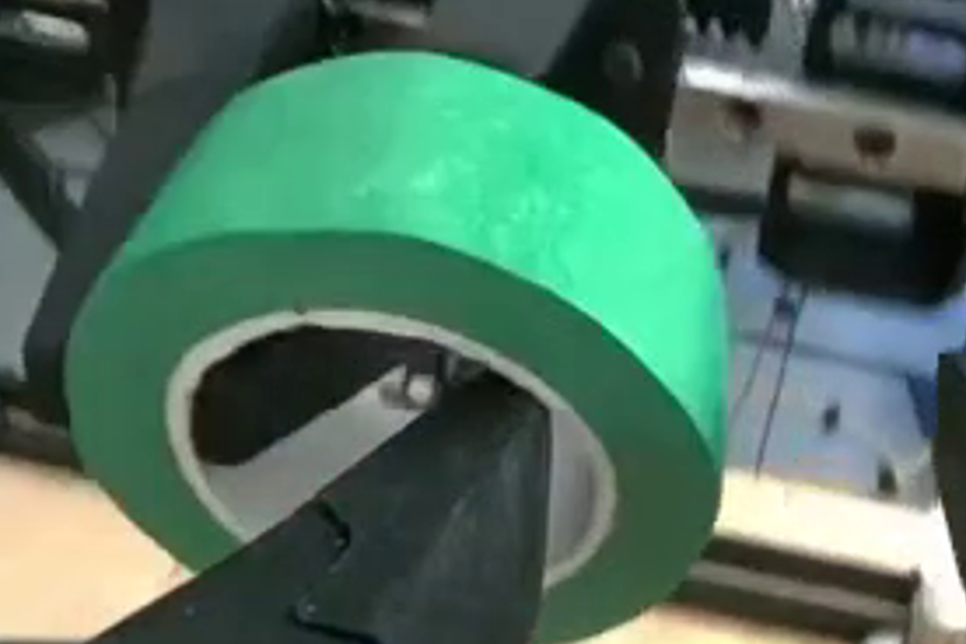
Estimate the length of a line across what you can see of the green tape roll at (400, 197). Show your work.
True span ~ 5.5 cm
Opposite edges: (111, 268), (724, 398)
Span in pixels = sqrt((724 - 111)**2 + (398 - 268)**2) = 627 px
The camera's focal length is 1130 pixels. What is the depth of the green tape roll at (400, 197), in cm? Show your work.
Depth = focal length * true span / span in pixels = 1130 * 5.5 / 627 = 9.9 cm
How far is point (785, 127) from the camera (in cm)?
17.7
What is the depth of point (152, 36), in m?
0.147
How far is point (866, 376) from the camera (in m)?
3.139
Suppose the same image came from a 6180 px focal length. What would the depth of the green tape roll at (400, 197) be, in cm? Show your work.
Depth = focal length * true span / span in pixels = 6180 * 5.5 / 627 = 54.2 cm
